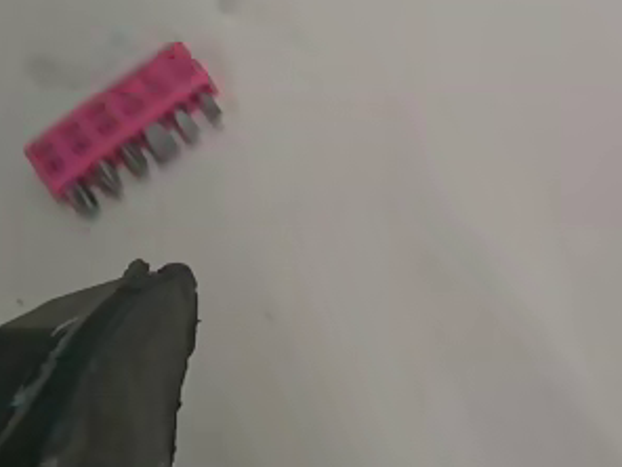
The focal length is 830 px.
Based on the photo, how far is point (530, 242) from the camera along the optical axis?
17.3 cm

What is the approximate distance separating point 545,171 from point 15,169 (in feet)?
0.422

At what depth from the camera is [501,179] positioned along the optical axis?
181 millimetres

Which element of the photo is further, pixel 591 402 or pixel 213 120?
pixel 213 120

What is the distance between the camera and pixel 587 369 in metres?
0.159

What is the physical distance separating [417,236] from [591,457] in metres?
0.059

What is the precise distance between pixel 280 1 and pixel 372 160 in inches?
2.08

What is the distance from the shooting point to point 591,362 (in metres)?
0.159

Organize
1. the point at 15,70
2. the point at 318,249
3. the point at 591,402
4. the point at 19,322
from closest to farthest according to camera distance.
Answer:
the point at 19,322 → the point at 591,402 → the point at 318,249 → the point at 15,70

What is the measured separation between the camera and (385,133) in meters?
0.192

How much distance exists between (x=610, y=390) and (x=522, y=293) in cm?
2.7

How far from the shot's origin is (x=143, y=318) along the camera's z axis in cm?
8.6

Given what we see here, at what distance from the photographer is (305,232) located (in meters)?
0.187

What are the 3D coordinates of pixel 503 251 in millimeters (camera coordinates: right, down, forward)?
(42, 4, 174)

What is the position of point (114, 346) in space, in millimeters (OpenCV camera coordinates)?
(-17, 10, 78)

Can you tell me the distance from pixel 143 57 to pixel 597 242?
4.80 inches

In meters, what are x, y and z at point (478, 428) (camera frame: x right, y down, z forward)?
(0.033, 0.038, 0.160)

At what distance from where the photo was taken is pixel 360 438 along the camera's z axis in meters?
0.164

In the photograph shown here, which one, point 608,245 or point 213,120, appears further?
point 213,120

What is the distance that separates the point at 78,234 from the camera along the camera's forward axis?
20.1 cm

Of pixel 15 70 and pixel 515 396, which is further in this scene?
pixel 15 70

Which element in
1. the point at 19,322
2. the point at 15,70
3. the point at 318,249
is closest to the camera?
the point at 19,322

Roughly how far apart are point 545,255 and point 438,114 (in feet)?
0.141
